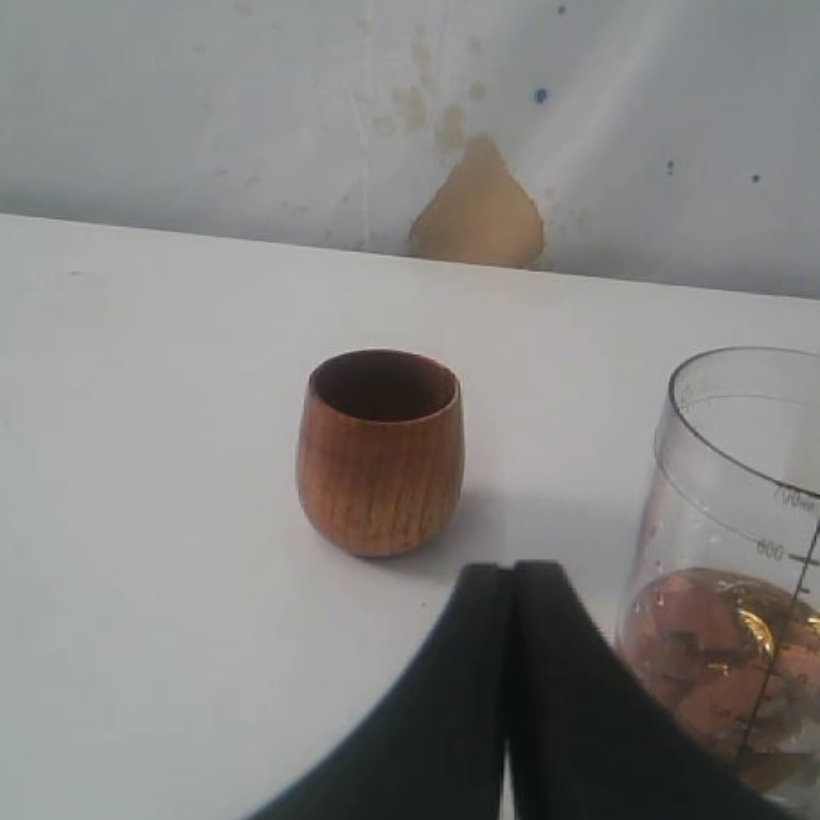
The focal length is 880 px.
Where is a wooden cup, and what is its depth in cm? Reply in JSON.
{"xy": [382, 428], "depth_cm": 34.2}
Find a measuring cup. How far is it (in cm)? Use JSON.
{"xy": [777, 585], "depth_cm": 24.2}
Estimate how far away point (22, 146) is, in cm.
71.7
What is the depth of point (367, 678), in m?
0.33
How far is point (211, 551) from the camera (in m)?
0.38
